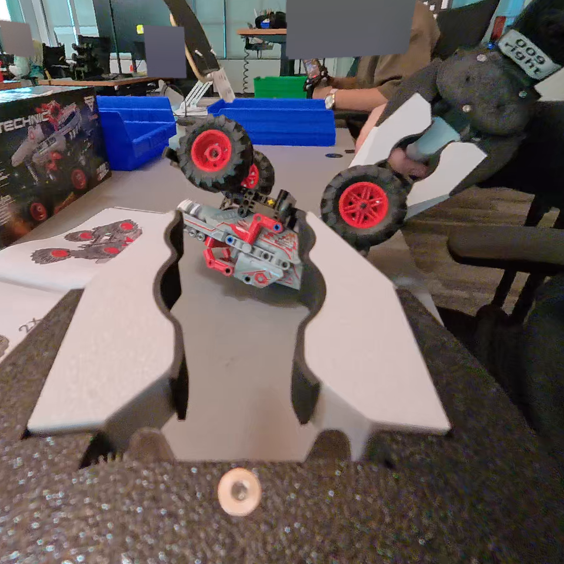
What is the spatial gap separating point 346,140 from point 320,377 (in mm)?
864

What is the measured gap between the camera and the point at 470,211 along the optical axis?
93.06 inches

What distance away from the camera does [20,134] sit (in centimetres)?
34.5

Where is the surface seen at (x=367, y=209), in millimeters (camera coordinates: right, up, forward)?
(53, 48, 229)

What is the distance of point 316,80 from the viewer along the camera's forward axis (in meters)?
1.131

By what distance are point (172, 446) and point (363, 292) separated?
0.149 m

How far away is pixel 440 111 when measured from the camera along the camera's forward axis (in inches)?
10.69

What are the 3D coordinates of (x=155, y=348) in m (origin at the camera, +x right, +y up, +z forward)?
(-0.028, -0.014, 0.076)

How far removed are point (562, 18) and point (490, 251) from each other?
11.61 inches

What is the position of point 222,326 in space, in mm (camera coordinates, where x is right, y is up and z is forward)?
(-48, -33, 269)

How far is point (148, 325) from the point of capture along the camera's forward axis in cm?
8.1

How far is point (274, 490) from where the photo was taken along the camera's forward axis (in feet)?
0.175

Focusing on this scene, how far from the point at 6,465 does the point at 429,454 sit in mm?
69

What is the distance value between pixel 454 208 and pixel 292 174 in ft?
7.065

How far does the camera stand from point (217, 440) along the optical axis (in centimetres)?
19.5

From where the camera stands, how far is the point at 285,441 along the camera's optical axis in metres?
0.198

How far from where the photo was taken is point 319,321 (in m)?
0.087

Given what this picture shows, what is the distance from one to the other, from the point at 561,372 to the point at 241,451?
21.0 cm
